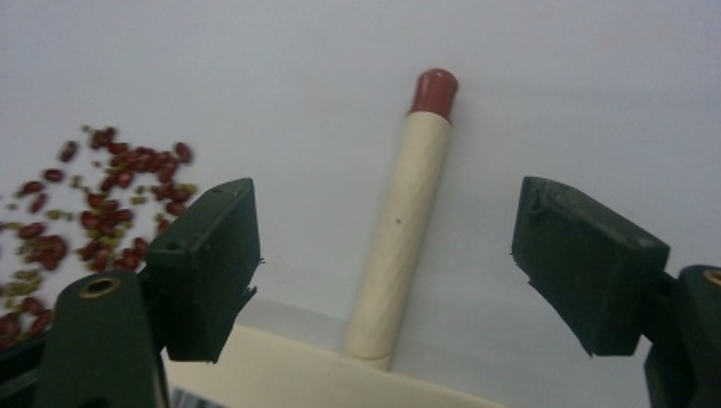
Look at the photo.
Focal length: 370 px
Check the photo: how much farther is the point at <397, 79> than the red cap at <436, 94> in mm?
Approx. 35 mm

Can you tell how far the point at <80, 131> is from the camera in mm?
Approx. 255 mm

Give the 3D distance separating the red cap at <436, 94> and the point at <397, 79>. (Unit: mm)
Approx. 43 mm

How much distance lies between the point at <80, 131> and the point at <626, 187>, point to point in mm?
Approx. 329 mm

